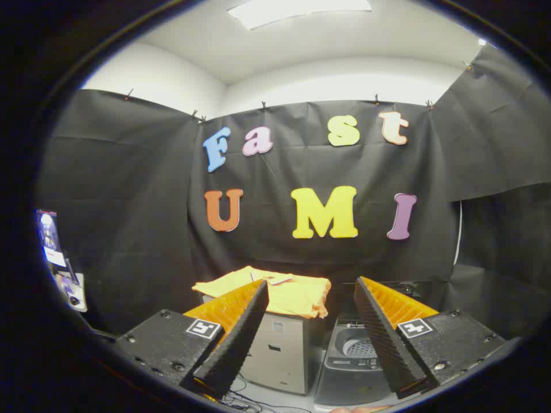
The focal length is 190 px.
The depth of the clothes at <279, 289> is 55 cm.
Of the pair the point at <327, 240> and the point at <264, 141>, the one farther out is the point at <264, 141>.
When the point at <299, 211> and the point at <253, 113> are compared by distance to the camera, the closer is the point at <299, 211>.
